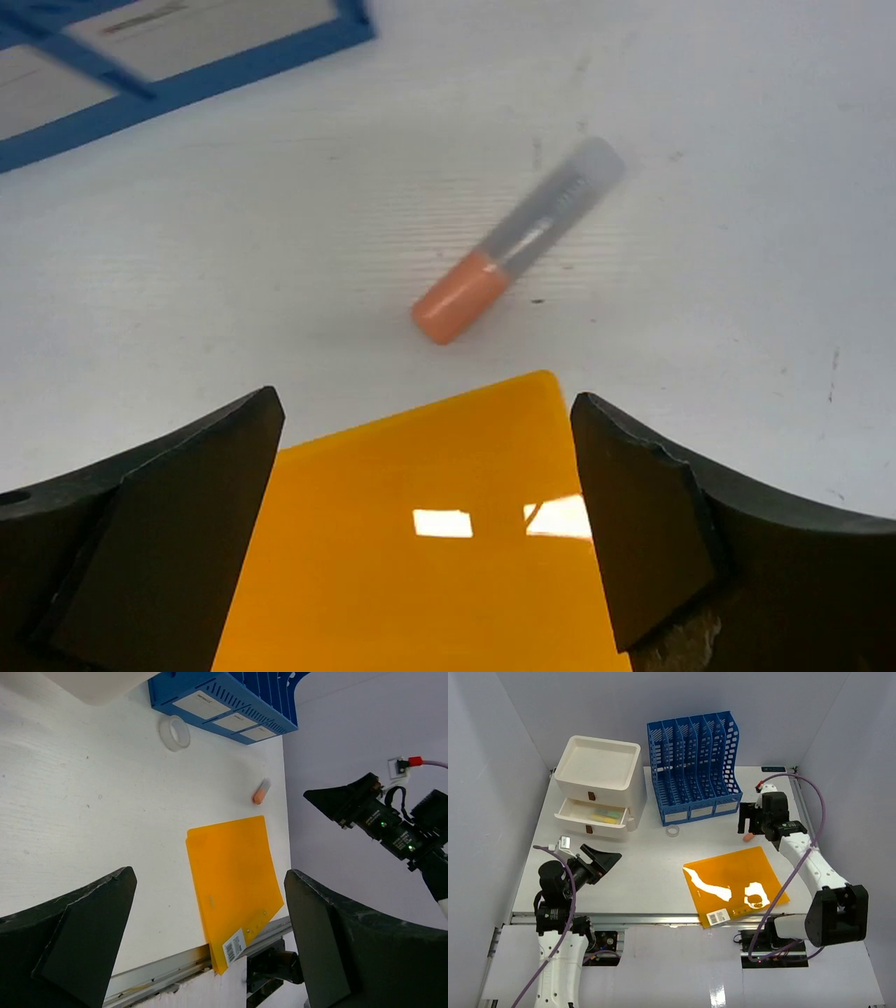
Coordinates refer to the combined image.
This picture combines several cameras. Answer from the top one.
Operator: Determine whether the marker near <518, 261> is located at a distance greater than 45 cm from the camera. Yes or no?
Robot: No.
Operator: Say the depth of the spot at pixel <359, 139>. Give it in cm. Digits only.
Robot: 25.9
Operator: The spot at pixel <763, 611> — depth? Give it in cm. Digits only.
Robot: 6.3
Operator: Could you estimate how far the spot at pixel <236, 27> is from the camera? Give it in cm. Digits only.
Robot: 21.2
